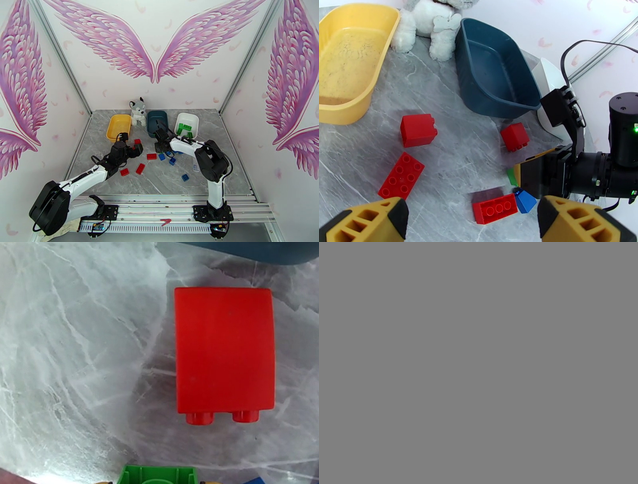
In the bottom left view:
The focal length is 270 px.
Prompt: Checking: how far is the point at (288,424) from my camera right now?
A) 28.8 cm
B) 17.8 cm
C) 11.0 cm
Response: C

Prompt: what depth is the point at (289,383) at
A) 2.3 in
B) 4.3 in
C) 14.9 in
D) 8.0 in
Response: B

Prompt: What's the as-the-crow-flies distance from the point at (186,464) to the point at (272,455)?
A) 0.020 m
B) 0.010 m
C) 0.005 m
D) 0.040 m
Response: D

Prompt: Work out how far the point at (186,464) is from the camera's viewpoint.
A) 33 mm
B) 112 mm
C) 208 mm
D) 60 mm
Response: B

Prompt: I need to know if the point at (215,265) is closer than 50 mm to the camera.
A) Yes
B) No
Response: B

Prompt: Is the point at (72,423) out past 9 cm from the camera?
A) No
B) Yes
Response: B

